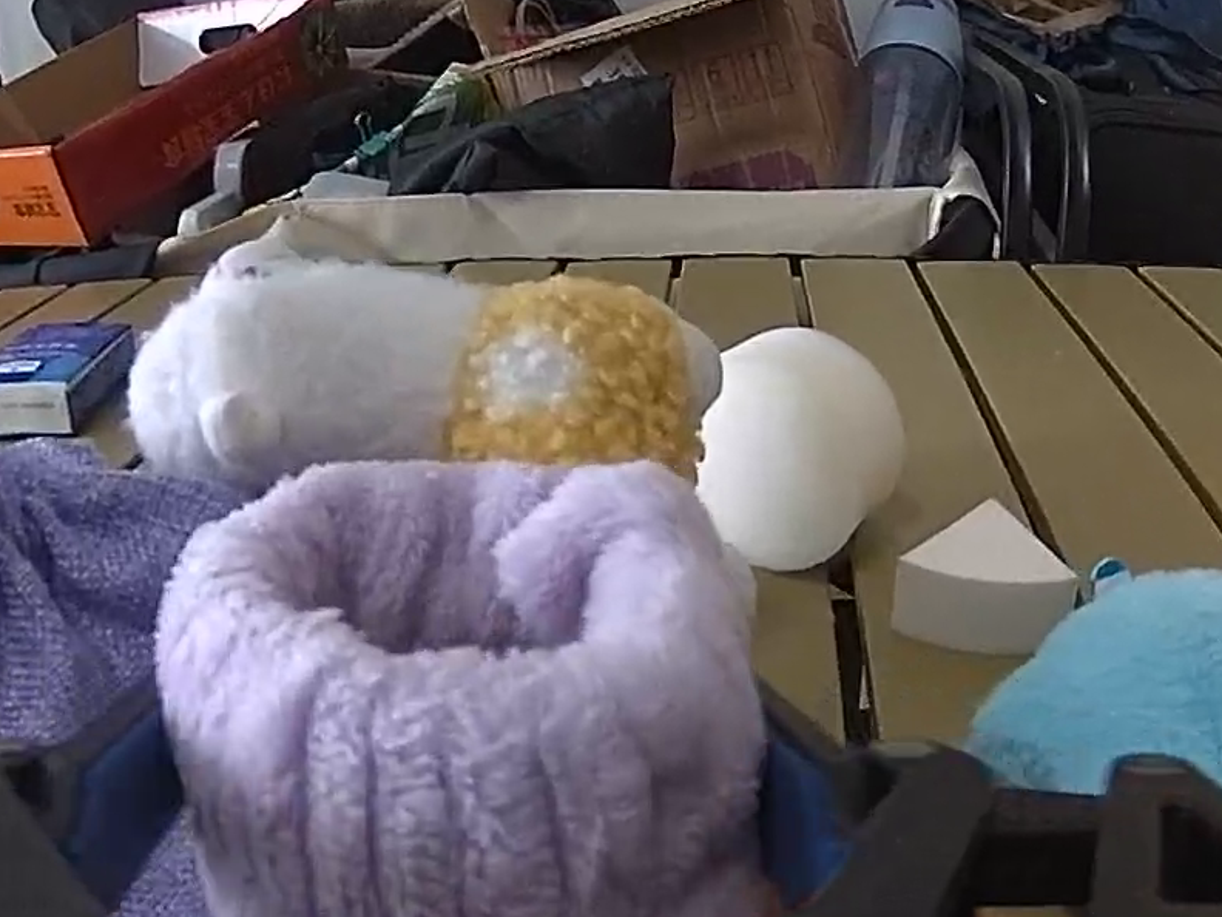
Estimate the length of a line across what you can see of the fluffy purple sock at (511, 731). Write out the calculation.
Real size ≈ 5.8 cm
Opposite edges: (173, 745), (764, 722)
Size in pixels = √((764 − 173)² + (745 − 722)²) = 591 px
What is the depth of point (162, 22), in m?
1.002
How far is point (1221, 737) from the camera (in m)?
0.162
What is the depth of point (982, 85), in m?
0.620
